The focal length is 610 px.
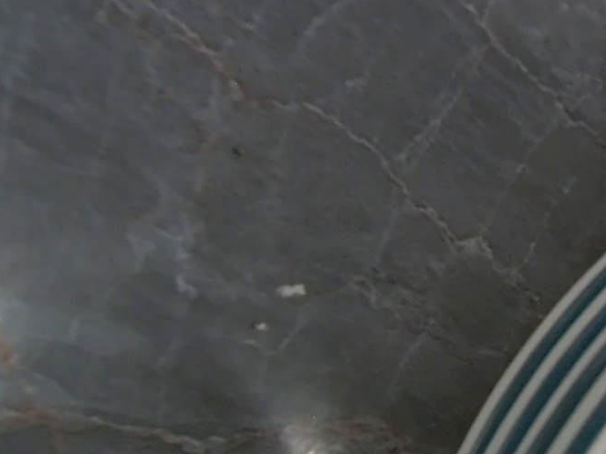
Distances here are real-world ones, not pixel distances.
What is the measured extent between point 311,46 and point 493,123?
0.04 meters

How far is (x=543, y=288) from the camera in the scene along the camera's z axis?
11.9 cm

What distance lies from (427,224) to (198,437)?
0.172 ft

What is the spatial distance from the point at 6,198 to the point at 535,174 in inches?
3.35

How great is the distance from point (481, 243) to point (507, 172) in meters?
0.01

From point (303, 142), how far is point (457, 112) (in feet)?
0.09

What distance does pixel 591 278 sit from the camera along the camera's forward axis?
0.09m

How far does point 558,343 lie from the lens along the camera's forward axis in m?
0.09

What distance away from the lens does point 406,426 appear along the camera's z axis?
0.12 metres

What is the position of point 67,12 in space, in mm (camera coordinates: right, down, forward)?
(-30, -28, 102)

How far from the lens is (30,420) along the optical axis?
112mm

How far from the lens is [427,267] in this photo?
4.52 inches

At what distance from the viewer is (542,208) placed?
0.12m

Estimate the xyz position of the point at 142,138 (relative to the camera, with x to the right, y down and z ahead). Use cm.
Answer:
(-2.2, -1.2, 10.6)

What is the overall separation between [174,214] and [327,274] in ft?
0.08

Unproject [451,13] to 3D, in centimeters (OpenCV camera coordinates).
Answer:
(2.6, -3.5, 10.7)

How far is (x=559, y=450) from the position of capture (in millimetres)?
80

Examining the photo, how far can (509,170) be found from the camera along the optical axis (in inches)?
4.47
